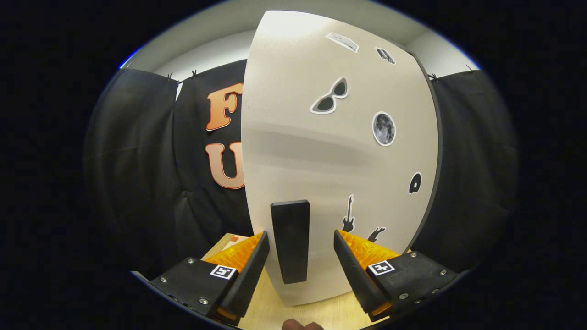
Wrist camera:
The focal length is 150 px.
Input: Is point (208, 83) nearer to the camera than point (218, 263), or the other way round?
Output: point (218, 263)
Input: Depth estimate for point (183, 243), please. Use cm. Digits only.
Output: 67.3
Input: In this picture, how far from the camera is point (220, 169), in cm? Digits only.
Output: 76.2
